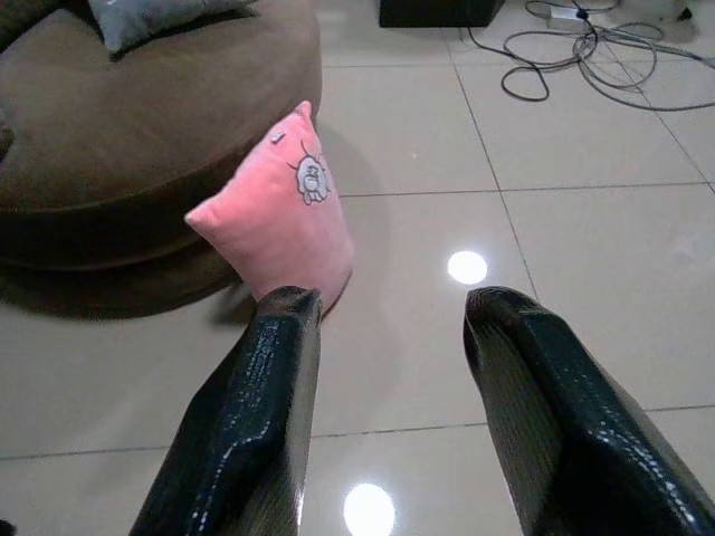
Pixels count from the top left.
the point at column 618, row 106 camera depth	133.2 cm
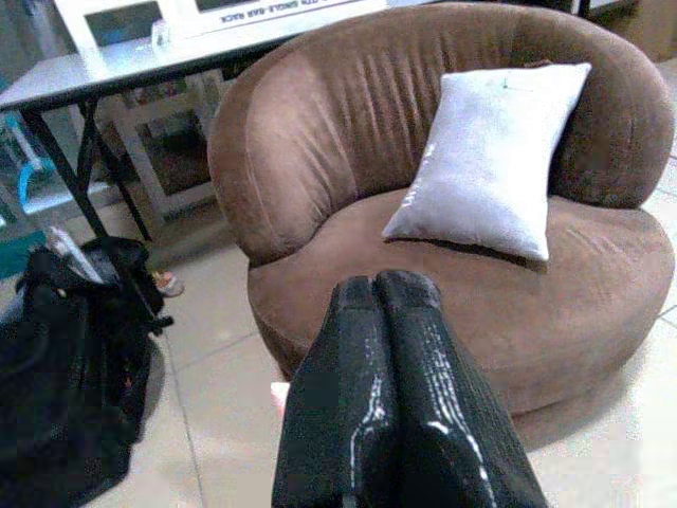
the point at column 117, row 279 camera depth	123.6 cm
